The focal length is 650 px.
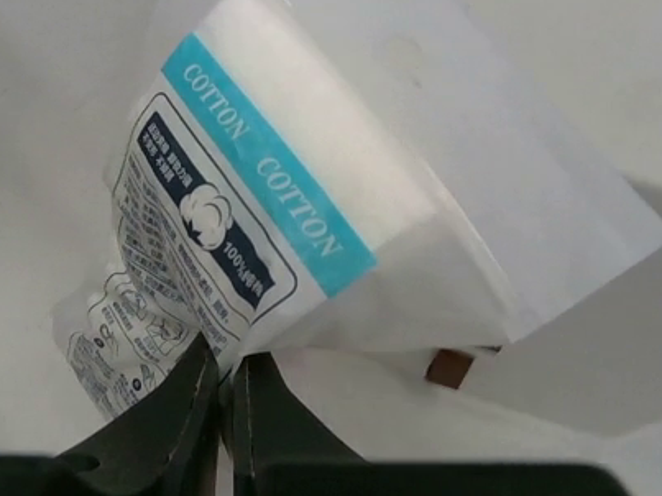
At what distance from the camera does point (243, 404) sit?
98mm

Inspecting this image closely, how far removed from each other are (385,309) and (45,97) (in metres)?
0.48

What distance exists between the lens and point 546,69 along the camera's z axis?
0.25 meters

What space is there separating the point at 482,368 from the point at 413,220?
0.29m

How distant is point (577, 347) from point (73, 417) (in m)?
0.30

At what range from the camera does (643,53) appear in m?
0.26

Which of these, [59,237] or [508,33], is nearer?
[508,33]

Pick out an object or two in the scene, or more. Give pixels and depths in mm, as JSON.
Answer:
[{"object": "sachet", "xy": [301, 192], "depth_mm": 117}]

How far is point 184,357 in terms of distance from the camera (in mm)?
122

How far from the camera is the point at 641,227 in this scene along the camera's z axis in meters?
0.13

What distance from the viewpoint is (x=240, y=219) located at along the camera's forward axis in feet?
0.39

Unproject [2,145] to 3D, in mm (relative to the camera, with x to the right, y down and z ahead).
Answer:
(-261, -82, 487)

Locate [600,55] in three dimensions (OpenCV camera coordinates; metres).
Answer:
(0.099, -0.071, 0.253)

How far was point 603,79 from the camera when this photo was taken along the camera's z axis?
0.812 feet

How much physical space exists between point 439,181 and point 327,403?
1.069 ft

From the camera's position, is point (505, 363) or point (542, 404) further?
point (542, 404)

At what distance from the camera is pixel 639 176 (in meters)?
0.22

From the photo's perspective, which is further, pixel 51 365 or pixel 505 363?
pixel 51 365
